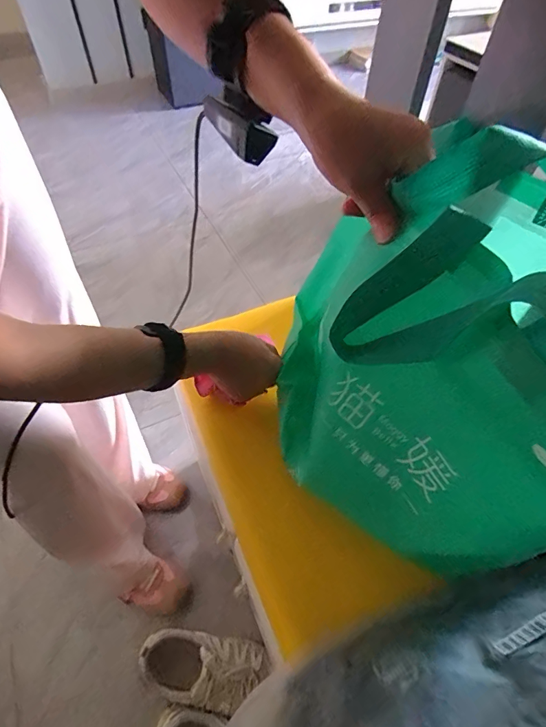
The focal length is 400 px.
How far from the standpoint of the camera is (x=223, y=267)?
1.377m

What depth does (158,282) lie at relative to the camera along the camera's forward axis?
181.7cm

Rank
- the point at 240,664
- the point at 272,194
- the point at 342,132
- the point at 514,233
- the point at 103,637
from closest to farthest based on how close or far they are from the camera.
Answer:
1. the point at 342,132
2. the point at 514,233
3. the point at 240,664
4. the point at 103,637
5. the point at 272,194

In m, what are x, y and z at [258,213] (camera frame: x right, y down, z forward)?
(-0.065, -0.661, 1.748)

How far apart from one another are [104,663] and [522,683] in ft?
2.563

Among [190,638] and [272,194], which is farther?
[272,194]

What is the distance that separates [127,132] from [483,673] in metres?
2.350

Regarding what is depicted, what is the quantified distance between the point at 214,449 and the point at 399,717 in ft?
1.048

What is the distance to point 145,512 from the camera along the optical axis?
0.825 metres

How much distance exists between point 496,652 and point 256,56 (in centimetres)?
43.0

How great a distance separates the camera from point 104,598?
2.641ft

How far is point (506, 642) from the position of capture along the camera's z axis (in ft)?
0.883

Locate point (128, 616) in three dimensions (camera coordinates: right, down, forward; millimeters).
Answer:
(-291, 508, 799)

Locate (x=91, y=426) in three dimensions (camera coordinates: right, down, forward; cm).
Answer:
(-30.8, 10.7, 67.6)

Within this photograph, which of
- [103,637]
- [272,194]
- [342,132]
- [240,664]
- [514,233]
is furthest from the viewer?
[272,194]

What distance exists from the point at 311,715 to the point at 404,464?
18.5 cm

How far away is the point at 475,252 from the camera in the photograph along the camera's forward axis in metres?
0.255

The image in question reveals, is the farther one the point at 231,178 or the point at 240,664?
the point at 231,178

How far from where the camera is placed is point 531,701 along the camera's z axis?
214 mm

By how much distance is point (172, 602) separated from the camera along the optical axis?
0.750 m

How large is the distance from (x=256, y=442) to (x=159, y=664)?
0.448 metres

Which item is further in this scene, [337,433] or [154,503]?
[154,503]

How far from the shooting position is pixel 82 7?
191.3cm
